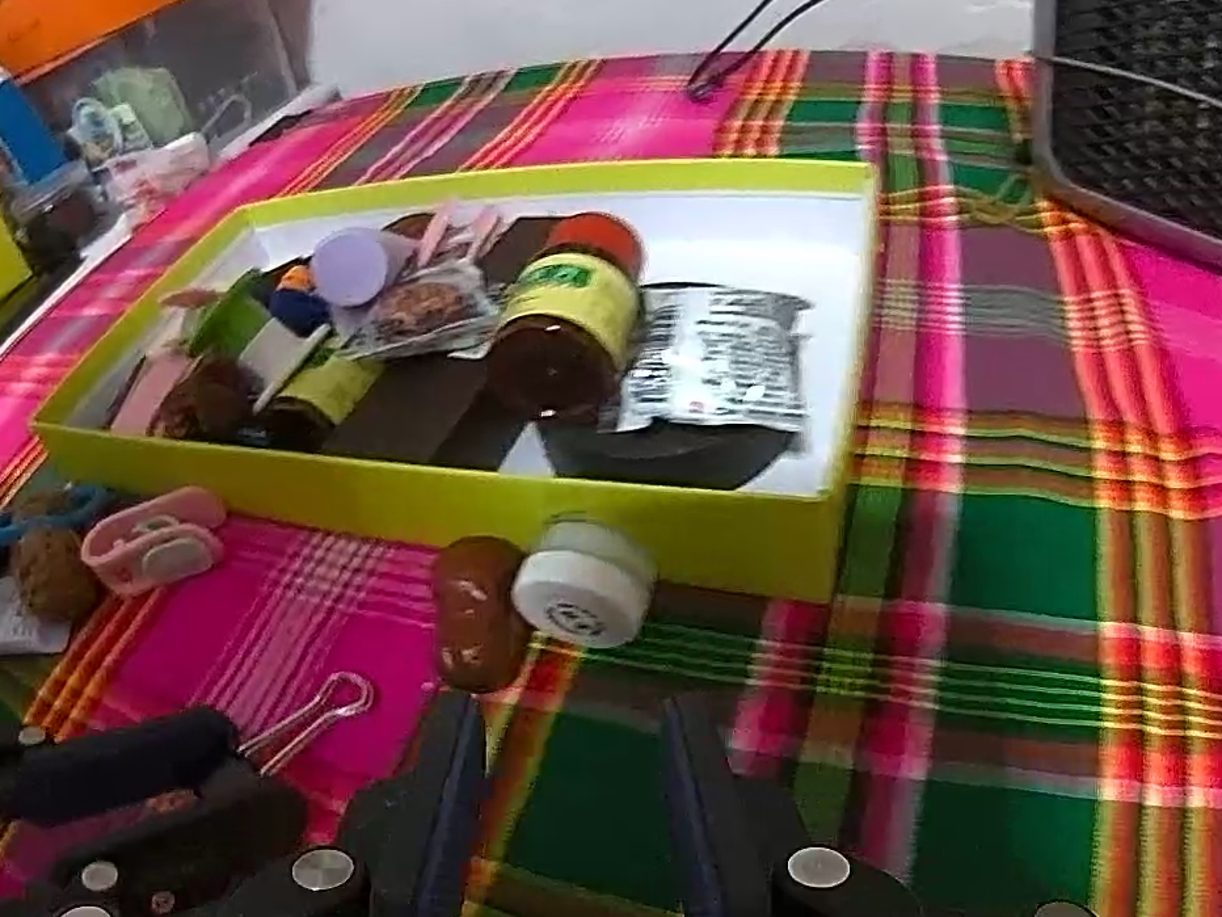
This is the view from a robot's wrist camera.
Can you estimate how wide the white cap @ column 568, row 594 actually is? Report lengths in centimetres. approx. 2.8 cm
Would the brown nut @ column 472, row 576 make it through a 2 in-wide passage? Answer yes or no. yes
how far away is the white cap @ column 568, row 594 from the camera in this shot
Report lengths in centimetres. approx. 16.5 cm
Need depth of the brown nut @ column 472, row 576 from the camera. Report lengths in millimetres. approx. 175 mm
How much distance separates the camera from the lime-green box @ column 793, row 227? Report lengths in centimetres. approx. 26.1 cm
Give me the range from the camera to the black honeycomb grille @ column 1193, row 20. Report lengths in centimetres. approx. 16.7 cm
